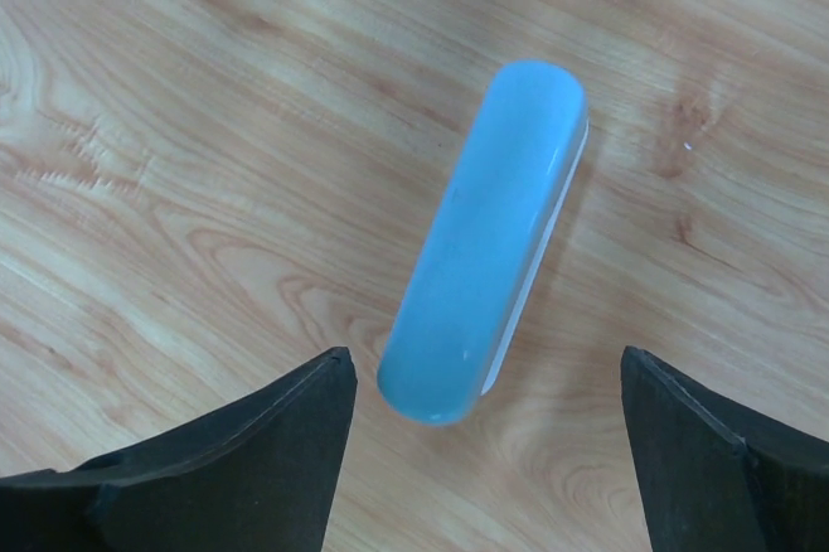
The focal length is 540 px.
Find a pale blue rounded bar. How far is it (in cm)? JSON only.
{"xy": [502, 202], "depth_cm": 14.4}
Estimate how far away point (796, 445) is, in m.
0.081
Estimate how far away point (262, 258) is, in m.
0.208
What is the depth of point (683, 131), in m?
0.173
